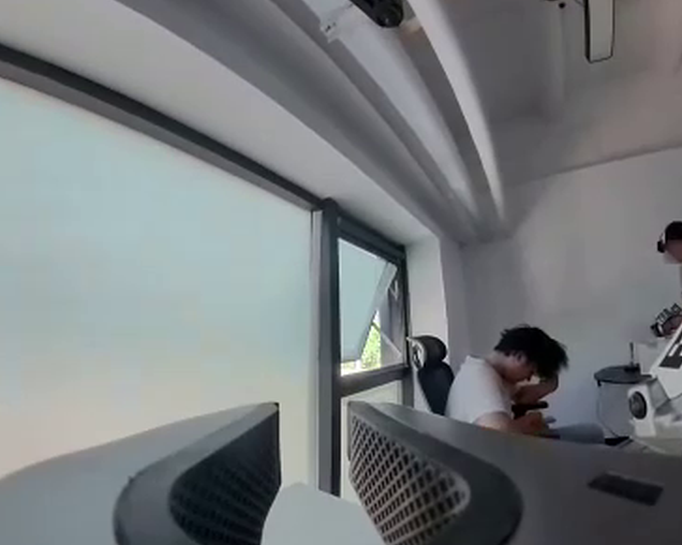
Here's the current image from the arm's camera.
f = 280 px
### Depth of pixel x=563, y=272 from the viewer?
210.9 cm

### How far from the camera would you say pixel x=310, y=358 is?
118.7 cm

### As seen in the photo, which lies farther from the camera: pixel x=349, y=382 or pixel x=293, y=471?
pixel x=349, y=382

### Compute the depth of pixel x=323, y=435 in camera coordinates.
108.7 cm

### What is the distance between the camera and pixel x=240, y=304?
93.8 cm

